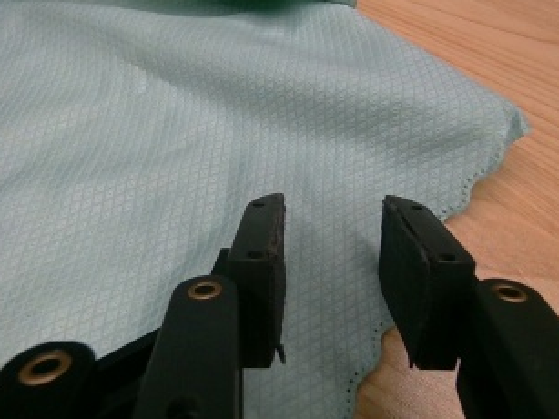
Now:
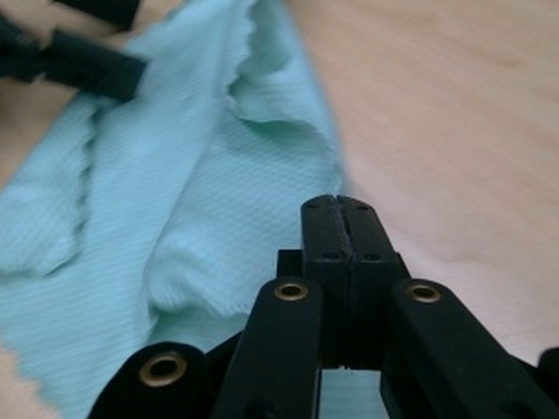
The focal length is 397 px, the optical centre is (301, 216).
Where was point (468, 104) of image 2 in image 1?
out of view
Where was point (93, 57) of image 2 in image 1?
moved
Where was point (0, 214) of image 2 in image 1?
out of view
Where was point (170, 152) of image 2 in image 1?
[10, 51]
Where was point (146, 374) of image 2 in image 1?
on the gripper
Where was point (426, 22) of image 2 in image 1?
out of view
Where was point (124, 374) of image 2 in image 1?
on the gripper
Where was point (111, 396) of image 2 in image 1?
on the gripper
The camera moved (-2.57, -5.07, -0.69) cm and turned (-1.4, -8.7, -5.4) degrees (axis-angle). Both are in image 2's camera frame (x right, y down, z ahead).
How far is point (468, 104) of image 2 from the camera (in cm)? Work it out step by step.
Match in image 1: out of view, so can't triangulate
Depth ≈ 17.9 cm
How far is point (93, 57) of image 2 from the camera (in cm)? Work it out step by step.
Match in image 1: it moved, so can't triangulate
Depth ≈ 17.0 cm
